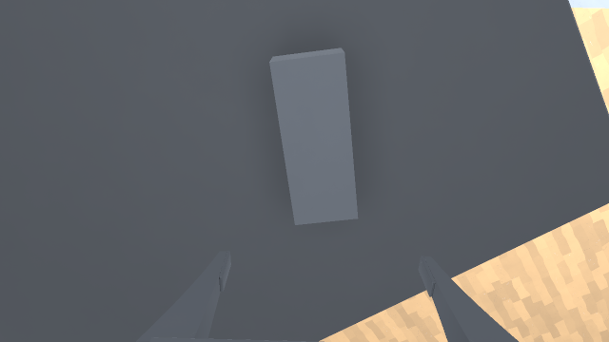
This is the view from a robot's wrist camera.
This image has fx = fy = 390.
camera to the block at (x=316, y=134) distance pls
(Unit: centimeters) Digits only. 31
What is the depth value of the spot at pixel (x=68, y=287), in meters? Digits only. 0.41
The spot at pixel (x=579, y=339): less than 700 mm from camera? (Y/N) N
